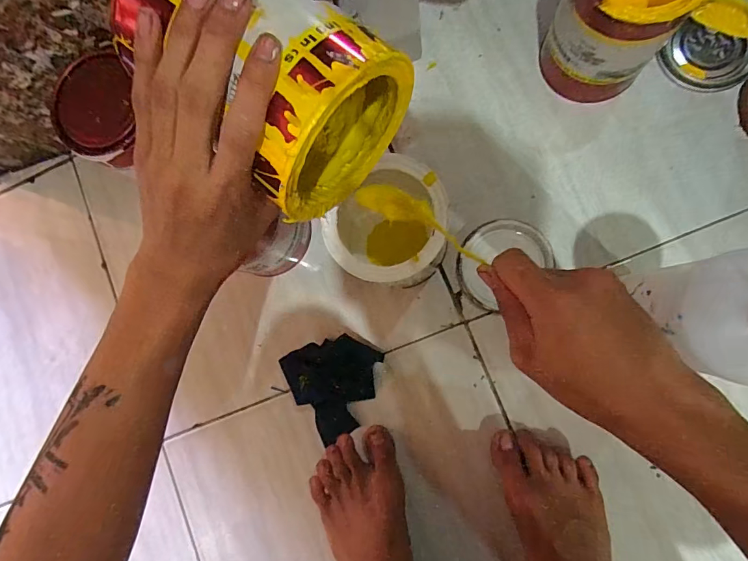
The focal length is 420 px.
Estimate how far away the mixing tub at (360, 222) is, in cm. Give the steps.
Endpoints: (387, 153), (388, 284)
Real size ≈ 13.5 cm
Size in pixels = sqrt((388 - 387)^2 + (284 - 153)^2) = 131 px
Distance from the camera = focal length * real size / size in pixels = 420 * 13.5 / 131 = 43.3 cm
